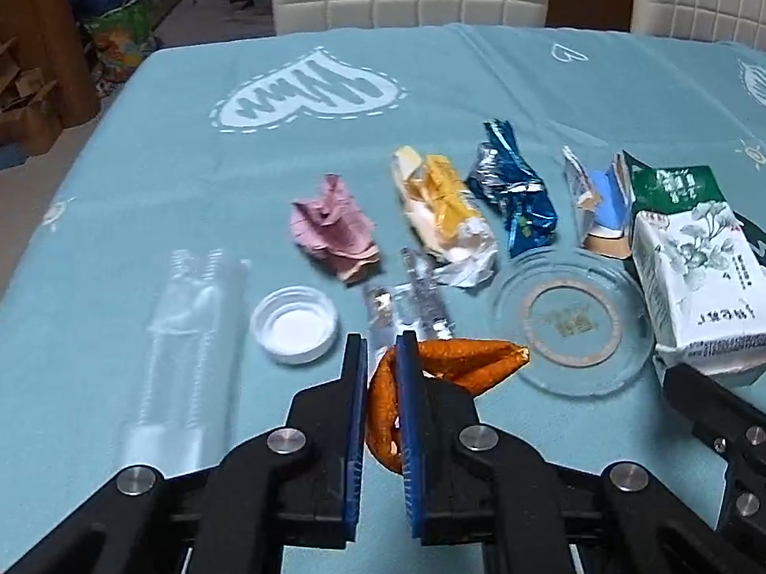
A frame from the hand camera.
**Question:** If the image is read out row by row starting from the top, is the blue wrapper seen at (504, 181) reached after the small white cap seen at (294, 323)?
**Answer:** No

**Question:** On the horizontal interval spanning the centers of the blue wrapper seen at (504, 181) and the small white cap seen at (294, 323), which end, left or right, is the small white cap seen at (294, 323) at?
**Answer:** Left

